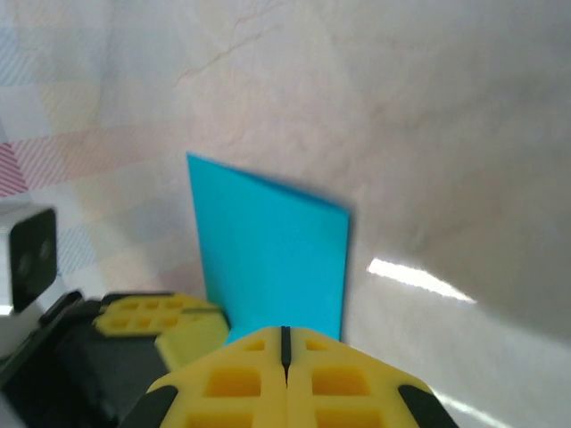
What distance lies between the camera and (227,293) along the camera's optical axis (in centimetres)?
18.7

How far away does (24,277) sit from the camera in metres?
0.159

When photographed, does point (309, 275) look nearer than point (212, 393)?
No

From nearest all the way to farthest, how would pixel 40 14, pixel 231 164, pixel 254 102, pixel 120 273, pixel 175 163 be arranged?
pixel 254 102
pixel 231 164
pixel 175 163
pixel 40 14
pixel 120 273

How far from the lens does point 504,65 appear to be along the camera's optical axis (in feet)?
0.226

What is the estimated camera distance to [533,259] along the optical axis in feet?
0.252

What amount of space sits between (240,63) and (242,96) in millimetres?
11

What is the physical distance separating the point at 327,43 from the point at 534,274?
0.076 m

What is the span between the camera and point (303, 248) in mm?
130

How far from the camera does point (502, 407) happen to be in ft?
0.308

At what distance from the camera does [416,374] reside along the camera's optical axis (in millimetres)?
112

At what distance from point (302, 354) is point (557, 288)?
0.187 feet

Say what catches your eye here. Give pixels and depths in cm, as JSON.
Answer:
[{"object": "paper", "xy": [272, 250], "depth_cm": 14.5}]

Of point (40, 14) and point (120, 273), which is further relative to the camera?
point (120, 273)

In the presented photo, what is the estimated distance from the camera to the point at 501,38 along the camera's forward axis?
6.8 centimetres

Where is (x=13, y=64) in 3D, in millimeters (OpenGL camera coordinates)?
(-276, 155, -358)

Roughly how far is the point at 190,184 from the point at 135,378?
0.097 metres

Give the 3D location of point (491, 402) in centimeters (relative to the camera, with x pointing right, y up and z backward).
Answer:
(5.8, -5.2, -9.6)
